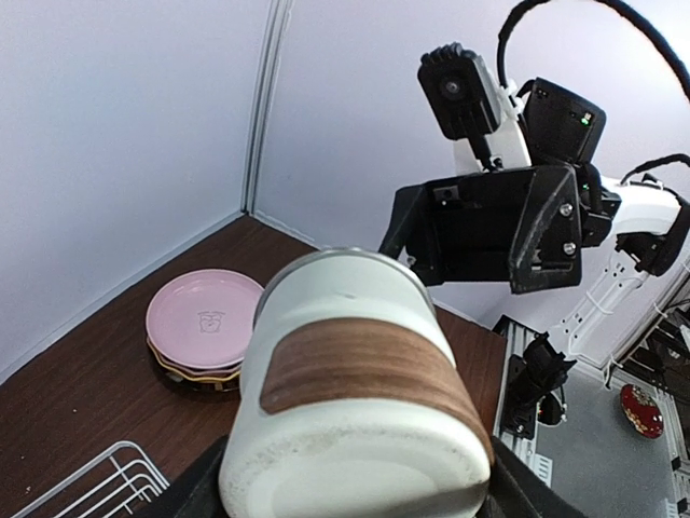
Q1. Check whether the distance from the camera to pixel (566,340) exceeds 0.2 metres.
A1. yes

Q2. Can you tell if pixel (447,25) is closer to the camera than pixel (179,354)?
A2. no

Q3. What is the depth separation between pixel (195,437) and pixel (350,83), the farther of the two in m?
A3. 0.256 metres

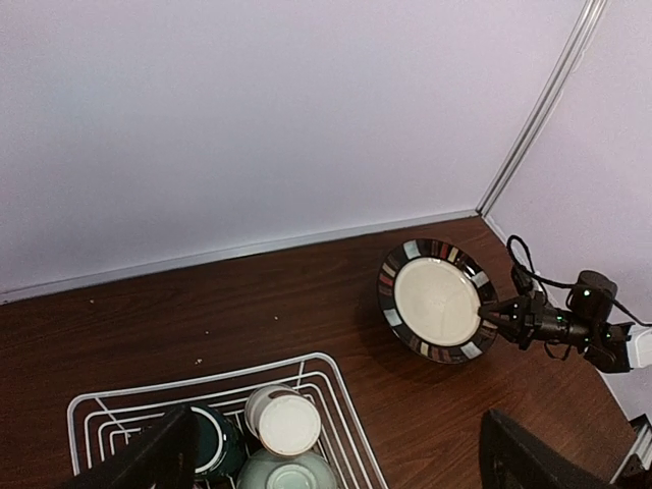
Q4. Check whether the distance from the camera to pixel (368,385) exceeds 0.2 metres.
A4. yes

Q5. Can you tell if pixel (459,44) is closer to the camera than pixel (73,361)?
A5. no

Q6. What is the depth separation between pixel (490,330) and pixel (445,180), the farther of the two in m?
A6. 0.218 metres

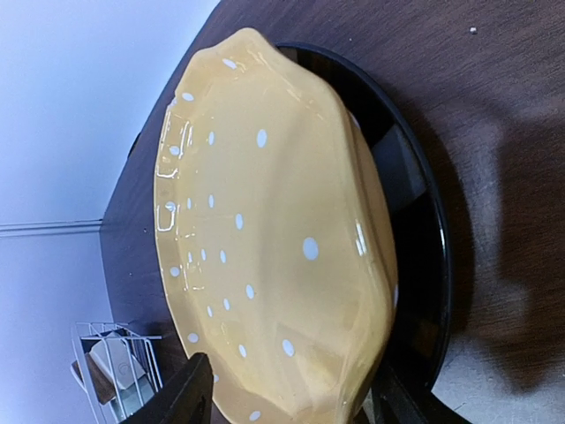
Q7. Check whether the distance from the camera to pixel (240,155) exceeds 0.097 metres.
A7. yes

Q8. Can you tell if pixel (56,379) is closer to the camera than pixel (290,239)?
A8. no

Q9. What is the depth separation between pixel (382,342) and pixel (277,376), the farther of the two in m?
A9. 0.057 metres

